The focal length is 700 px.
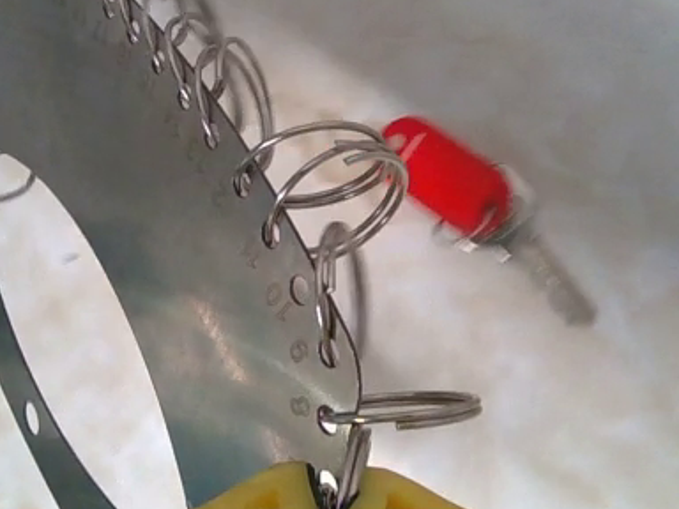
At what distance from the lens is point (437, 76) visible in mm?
216

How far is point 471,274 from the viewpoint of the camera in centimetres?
20.6

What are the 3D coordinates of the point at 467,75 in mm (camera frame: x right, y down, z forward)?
(39, -55, 212)

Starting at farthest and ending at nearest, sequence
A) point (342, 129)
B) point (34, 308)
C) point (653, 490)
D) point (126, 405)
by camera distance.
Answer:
point (34, 308)
point (126, 405)
point (342, 129)
point (653, 490)

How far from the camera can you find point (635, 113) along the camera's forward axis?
0.627 feet

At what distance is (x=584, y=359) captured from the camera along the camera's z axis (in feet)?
0.62

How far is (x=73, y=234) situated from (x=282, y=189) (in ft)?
0.32

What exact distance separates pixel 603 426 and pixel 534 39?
0.11 m

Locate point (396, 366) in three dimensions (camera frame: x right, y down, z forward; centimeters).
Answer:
(1.7, 3.4, 21.2)

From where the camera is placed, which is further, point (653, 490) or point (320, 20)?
point (320, 20)

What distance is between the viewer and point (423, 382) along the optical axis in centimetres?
20.9

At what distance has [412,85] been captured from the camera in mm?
219

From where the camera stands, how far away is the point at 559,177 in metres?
0.20

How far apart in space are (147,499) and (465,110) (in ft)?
0.56

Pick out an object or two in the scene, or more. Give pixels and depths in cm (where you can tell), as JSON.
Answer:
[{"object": "red-headed key", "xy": [455, 177], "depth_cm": 20.5}, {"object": "keyring", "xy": [126, 230]}]

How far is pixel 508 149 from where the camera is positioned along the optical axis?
20.5 cm

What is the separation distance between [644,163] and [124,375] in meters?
0.19
